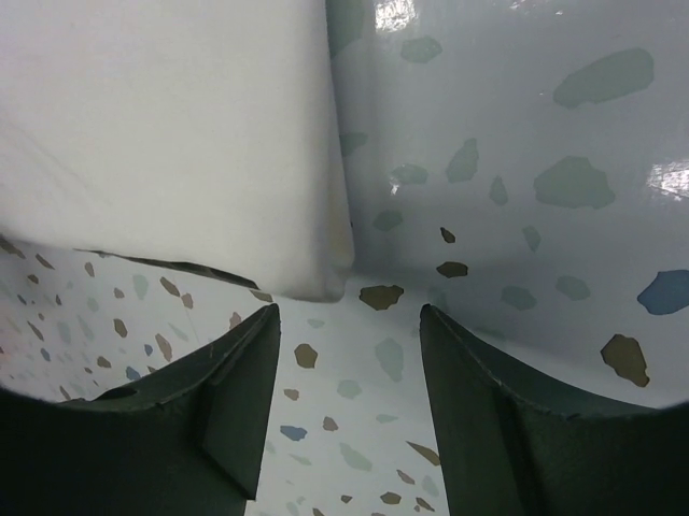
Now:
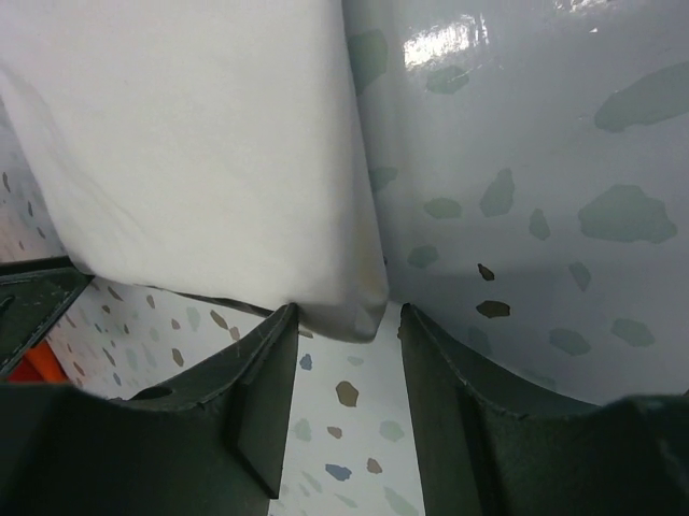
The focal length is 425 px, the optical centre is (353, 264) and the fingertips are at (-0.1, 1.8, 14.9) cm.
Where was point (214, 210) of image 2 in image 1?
[177, 170]
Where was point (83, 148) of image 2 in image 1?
[17, 99]
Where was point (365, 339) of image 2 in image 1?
[330, 300]
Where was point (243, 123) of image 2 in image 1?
[215, 80]
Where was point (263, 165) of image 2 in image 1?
[235, 124]
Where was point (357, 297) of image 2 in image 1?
[327, 261]
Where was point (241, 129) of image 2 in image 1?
[212, 86]
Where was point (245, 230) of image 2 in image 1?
[212, 192]
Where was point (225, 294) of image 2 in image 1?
[186, 257]
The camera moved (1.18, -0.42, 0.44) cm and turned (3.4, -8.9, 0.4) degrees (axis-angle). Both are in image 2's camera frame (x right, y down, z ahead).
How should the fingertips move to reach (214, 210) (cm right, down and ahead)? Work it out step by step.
In image 1: (177, 170)
Lens distortion: small
With the camera's turn undone = (177, 170) rotated by (-3.4, 8.9, -0.4) degrees = (251, 201)
Disparity in x = 251 - 214 = 37 px
Pixels from centre = 251 - 353 = -102 px
Depth = (focal length * move right - pixels from centre * move ahead) / disparity = (425 * 1.18 - (-102) * 0.44) / 37 = (501.5 - (-44.88)) / 37 = 546.38 / 37 = 14.8 cm
Right of the camera = (x - centre x) * depth / focal length = (214 - 353) * 14.8 / 425 = -4.8 cm
Down from the camera = (y - centre y) * depth / focal length = (210 - 264) * 14.8 / 425 = -1.9 cm
Offset = (right, down, depth) - fingertips = (-4.8, -1.9, 14.8) - (-0.1, 1.8, 14.9) = (-4.7, -3.7, -0.1) cm
Between the fingers? no
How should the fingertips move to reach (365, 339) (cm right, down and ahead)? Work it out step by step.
In image 1: (330, 300)
Lens distortion: small
With the camera's turn undone = (330, 300) rotated by (-3.4, 8.9, -0.4) degrees = (397, 326)
Disparity in x = 397 - 365 = 32 px
Pixels from centre = 397 - 353 = 44 px
Depth = (focal length * move right - pixels from centre * move ahead) / disparity = (425 * 1.18 - 44 * 0.44) / 32 = (501.5 - 19.36) / 32 = 482.14 / 32 = 15.1 cm
Right of the camera = (x - centre x) * depth / focal length = (365 - 353) * 15.1 / 425 = 0.4 cm
Down from the camera = (y - centre y) * depth / focal length = (339 - 264) * 15.1 / 425 = 2.7 cm
Offset = (right, down, depth) - fingertips = (0.4, 2.7, 15.1) - (-0.1, 1.8, 14.9) = (0.5, 0.9, 0.2) cm
Between the fingers? yes
